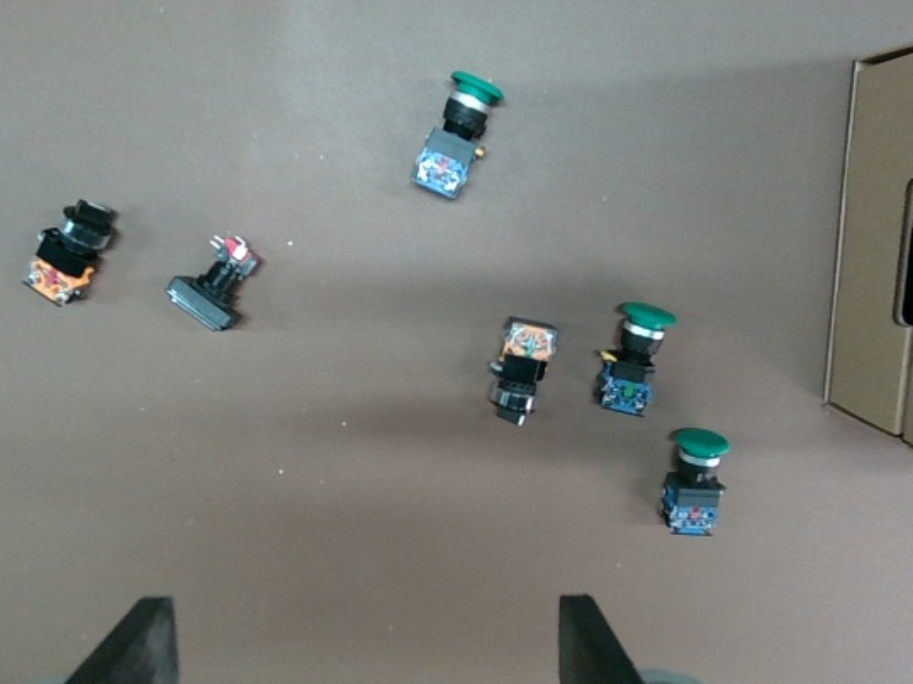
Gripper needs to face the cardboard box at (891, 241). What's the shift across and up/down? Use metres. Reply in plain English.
Centering the claw on the cardboard box at (891, 241) means moving it 0.319 meters to the right and 0.116 meters up.
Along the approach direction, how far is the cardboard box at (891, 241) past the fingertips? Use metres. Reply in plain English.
The along-axis distance from the fingertips to the cardboard box at (891, 241) works out to 0.260 meters.
